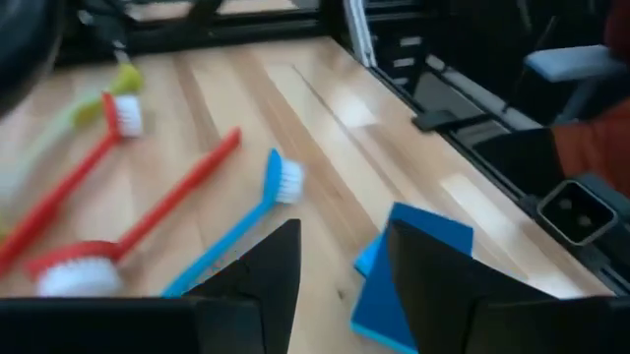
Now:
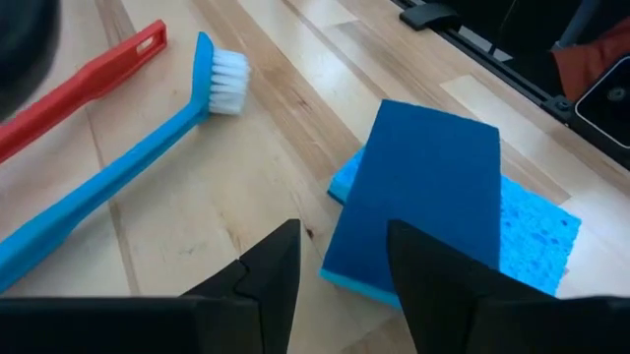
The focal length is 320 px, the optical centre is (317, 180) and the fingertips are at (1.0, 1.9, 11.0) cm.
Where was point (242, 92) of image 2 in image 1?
[298, 192]
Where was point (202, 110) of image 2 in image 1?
[271, 203]
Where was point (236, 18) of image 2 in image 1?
[287, 119]
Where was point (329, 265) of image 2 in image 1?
[357, 321]
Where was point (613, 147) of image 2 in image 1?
[566, 242]
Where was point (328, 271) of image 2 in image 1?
[355, 324]
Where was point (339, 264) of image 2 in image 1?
[363, 321]
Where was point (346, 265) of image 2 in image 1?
[370, 319]
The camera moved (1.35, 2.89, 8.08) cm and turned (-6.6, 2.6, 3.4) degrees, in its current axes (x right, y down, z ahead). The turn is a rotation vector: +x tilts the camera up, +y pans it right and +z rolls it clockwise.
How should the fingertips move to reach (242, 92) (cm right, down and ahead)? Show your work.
Same point in image 1: (298, 192)
Lens distortion: small
Corrected for the turn = (298, 192) rotated by (6.6, -2.6, -3.4) degrees = (283, 157)
Shift in y = 157 - 92 = 65 px
Pixels from centre = 157 - 180 = -23 px
Depth = (focal length * move down - pixels from centre * move ahead) / shift = (320 * 2.89 - (-23) * 8.08) / 65 = (924.8 - (-185.84)) / 65 = 1110.64 / 65 = 17.1 cm
Right of the camera = (x - centre x) * depth / focal length = (242 - 317) * 17.1 / 320 = -4.0 cm
Down from the camera = (y - centre y) * depth / focal length = (92 - 180) * 17.1 / 320 = -4.7 cm
From the fingertips = (right, down, depth) - fingertips = (-4.0, -4.7, 17.1) - (1.0, 1.9, 11.0) = (-5.0, -6.6, 6.1) cm
Would the fingertips close on that exact spot? no
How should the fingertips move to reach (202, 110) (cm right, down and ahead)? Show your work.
Same point in image 1: (271, 203)
Lens distortion: small
Corrected for the turn = (271, 203) rotated by (6.6, -2.6, -3.4) degrees = (257, 169)
Shift in y = 169 - 110 = 59 px
Pixels from centre = 169 - 180 = -11 px
Depth = (focal length * move down - pixels from centre * move ahead) / shift = (320 * 2.89 - (-11) * 8.08) / 59 = (924.8 - (-88.88)) / 59 = 1013.68 / 59 = 17.2 cm
Right of the camera = (x - centre x) * depth / focal length = (202 - 317) * 17.2 / 320 = -6.2 cm
Down from the camera = (y - centre y) * depth / focal length = (110 - 180) * 17.2 / 320 = -3.8 cm
From the fingertips = (right, down, depth) - fingertips = (-6.2, -3.8, 17.2) - (1.0, 1.9, 11.0) = (-7.2, -5.7, 6.2) cm
Would the fingertips close on that exact spot? no
